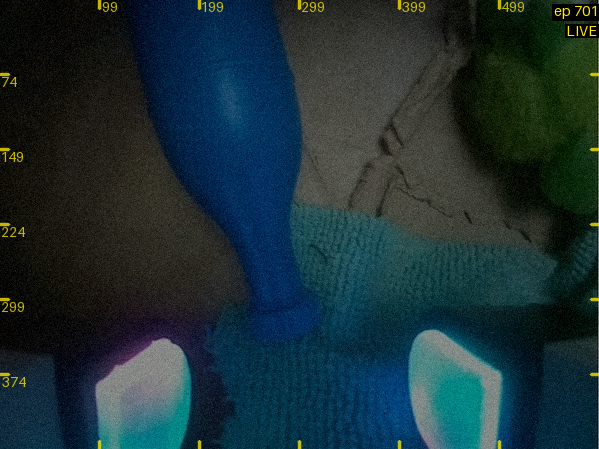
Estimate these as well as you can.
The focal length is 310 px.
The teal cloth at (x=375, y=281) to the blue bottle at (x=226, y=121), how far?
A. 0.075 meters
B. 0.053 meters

B

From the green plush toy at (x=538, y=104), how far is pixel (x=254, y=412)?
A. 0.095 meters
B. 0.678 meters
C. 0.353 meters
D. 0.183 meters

A

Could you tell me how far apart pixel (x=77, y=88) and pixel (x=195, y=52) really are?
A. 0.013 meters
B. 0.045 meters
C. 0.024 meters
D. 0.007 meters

B

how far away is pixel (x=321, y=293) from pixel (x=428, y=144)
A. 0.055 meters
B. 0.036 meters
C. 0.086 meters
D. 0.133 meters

A

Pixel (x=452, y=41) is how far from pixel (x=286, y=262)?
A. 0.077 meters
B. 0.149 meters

A

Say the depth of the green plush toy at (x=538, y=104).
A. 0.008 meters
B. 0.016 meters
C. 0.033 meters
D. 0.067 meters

D

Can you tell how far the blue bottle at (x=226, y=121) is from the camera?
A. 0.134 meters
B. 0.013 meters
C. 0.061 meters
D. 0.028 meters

C

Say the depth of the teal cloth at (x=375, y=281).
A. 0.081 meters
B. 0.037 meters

A

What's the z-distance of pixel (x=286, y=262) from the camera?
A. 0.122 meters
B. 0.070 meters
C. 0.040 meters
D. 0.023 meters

B

